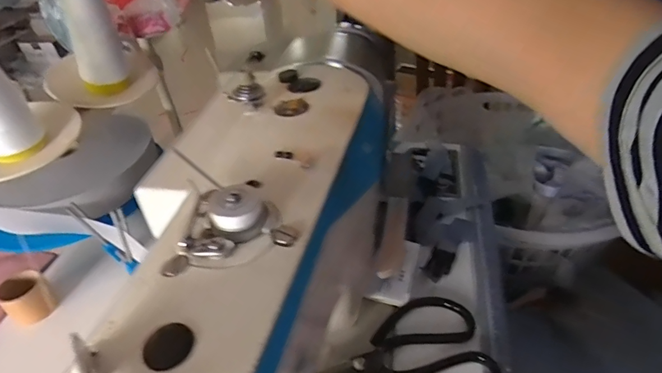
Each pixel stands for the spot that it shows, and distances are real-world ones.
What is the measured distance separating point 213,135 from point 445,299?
0.945ft

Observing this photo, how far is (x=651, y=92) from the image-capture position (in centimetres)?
21.8

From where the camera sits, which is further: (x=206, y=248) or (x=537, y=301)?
(x=537, y=301)

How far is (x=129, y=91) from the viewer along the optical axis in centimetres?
50.6

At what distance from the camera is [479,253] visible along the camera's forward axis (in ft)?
1.618

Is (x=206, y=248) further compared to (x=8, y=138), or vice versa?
(x=8, y=138)

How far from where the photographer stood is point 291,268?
201mm

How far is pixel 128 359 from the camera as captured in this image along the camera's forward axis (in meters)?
0.165

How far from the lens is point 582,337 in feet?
2.940

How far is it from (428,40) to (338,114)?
0.088 m

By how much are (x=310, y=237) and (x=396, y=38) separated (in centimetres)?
18.7

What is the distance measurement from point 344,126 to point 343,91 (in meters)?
0.049

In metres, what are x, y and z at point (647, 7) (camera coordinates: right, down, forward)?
(0.192, -0.109, 0.258)

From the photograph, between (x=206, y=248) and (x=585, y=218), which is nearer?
(x=206, y=248)

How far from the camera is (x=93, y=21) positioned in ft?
1.496

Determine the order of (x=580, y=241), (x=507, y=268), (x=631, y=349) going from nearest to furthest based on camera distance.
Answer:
(x=580, y=241)
(x=507, y=268)
(x=631, y=349)

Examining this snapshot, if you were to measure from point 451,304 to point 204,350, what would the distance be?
32.3 cm

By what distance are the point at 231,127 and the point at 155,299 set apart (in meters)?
0.149

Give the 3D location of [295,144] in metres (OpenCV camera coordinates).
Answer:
(-0.022, -0.027, 0.272)

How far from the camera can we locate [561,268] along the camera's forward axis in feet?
2.431

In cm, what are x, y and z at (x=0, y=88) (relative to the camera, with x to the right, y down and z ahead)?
(-29.6, -8.8, 38.1)

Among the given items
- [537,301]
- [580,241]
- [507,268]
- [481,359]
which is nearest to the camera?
[481,359]

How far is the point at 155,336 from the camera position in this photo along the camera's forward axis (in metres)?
0.169
